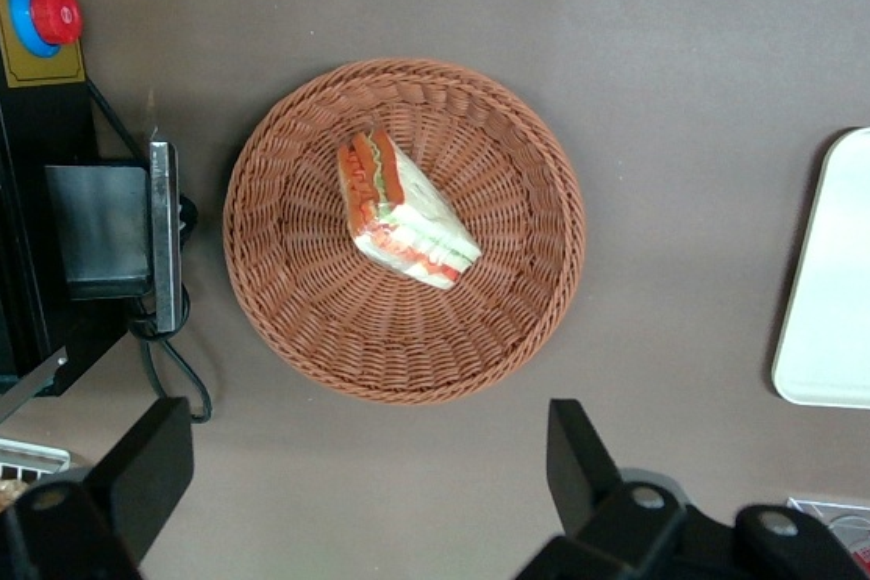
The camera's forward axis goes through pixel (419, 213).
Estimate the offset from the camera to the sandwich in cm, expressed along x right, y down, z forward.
(-1.1, -0.2, 40.4)
